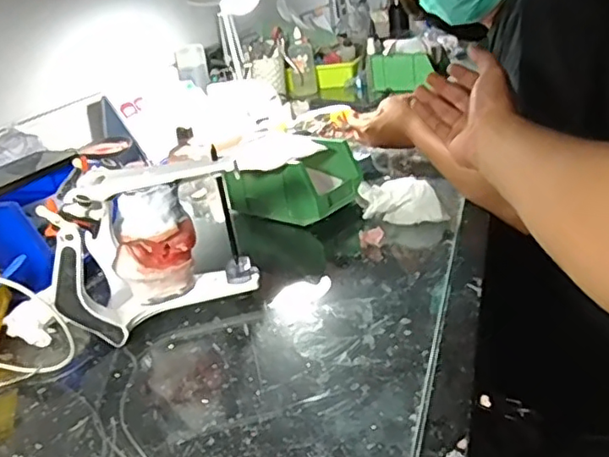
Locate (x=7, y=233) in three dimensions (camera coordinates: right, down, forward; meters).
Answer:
(-0.325, 0.005, 0.652)

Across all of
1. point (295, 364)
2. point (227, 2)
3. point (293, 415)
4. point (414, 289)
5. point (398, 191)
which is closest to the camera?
point (293, 415)

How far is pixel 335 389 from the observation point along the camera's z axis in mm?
469

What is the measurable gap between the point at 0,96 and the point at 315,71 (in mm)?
761

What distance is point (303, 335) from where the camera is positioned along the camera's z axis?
0.542m

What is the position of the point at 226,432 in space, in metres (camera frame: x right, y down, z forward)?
(-0.058, 0.151, 0.444)

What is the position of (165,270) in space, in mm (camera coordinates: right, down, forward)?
(-135, 40, 578)

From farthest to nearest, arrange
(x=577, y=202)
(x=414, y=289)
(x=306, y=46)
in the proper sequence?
(x=306, y=46), (x=414, y=289), (x=577, y=202)

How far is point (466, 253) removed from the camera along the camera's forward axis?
0.643 meters

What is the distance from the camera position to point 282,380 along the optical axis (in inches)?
19.26

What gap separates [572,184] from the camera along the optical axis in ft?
1.315

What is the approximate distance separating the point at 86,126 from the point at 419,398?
2.659 feet

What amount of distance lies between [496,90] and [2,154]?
0.624 m

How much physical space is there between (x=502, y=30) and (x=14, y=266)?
0.650m

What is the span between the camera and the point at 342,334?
0.538 m

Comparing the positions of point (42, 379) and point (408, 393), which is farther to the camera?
point (42, 379)

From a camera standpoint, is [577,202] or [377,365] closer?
[577,202]

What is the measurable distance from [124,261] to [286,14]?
126.5 centimetres

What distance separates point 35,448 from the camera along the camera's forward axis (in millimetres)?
456

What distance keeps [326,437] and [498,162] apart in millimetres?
268

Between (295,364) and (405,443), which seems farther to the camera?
(295,364)

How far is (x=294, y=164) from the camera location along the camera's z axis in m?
0.736

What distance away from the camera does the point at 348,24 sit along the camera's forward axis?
2.538 meters
